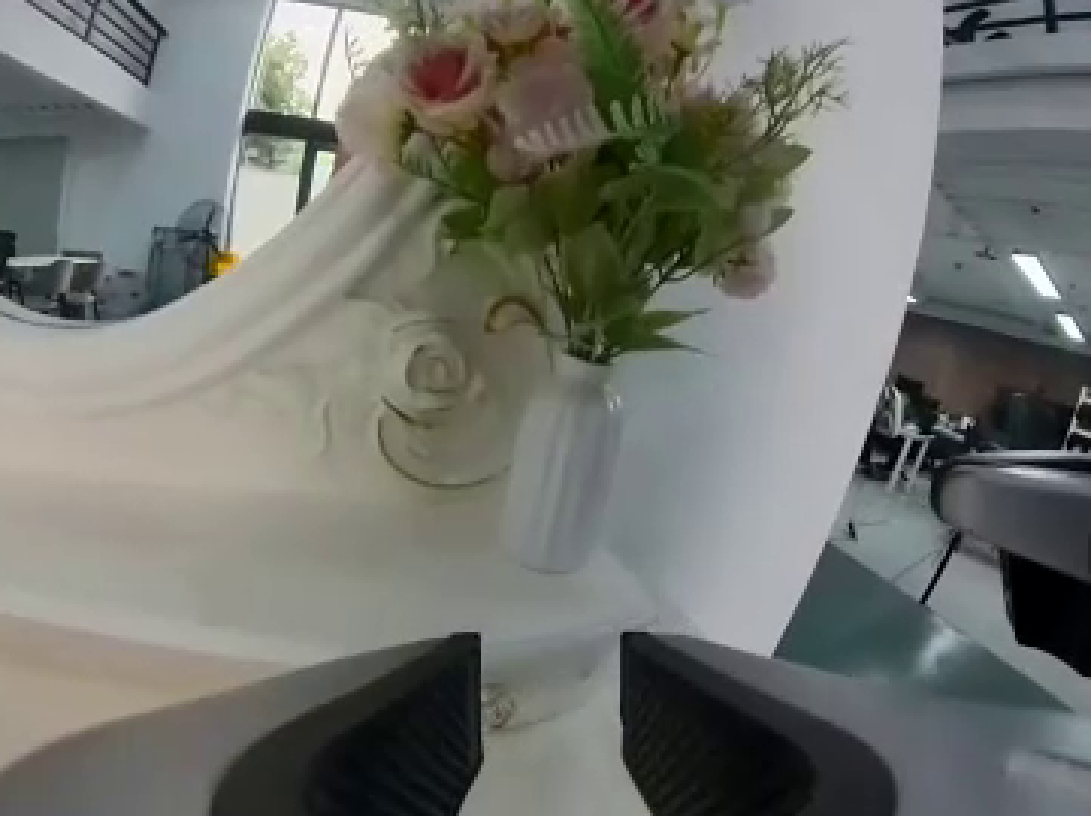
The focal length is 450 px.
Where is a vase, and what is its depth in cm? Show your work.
Position in the image: (560, 457)
Opposite edges: (515, 455), (612, 475)
Span in pixels = √((612 − 515)² + (475 − 455)²) = 99 px
Real span ≈ 5.5 cm
Depth = focal length × real span ÷ span in pixels = 450 × 5.5 ÷ 99 = 25.0 cm
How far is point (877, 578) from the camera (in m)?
2.29
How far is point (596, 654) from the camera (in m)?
0.25
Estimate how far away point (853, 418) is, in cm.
58.3
